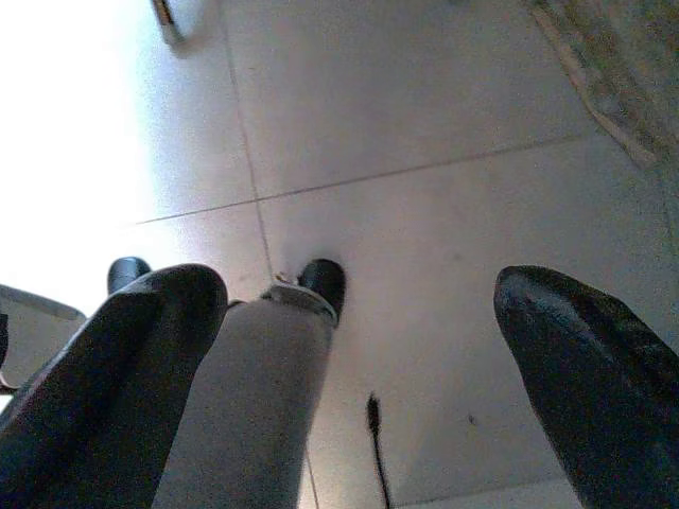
What depth would a depth sensor at the camera report for the grey tiled floor seen at x=424, y=160?
[A] 0.614 metres
[B] 0.326 metres
Answer: A
How far away does the surface at x=137, y=42 sit from the point where this was shot?
[A] 1.235 metres
[B] 0.301 metres
[C] 0.609 metres
[D] 2.504 metres
Answer: C
Range to the surface at x=559, y=332?
[A] 0.113 metres
[B] 0.051 metres
[C] 0.168 metres
[D] 0.076 metres
Answer: D
How far does the camera sit from the surface at x=193, y=192?
[A] 0.337 metres
[B] 0.621 metres
Answer: B
Which is farther from the spot the photo was taken from, the surface at x=645, y=372 or the surface at x=57, y=323?
[A] the surface at x=645, y=372
[B] the surface at x=57, y=323
Answer: B
how far away is the surface at x=142, y=312 from the camera in this shot
[A] 0.071 metres
[B] 0.049 metres
Answer: A
